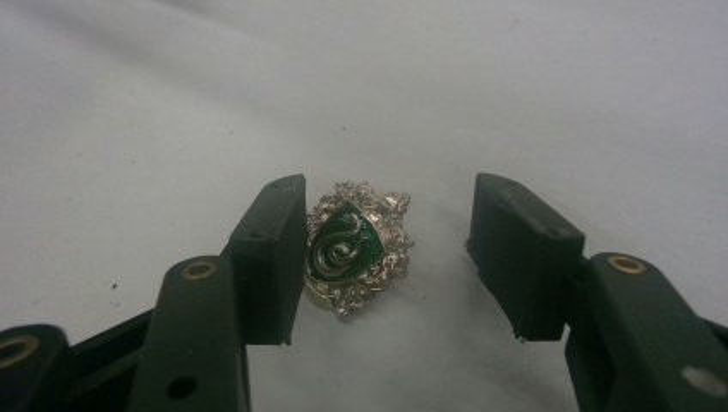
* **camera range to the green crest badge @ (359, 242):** 10.1 cm
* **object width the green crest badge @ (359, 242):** 2.7 cm
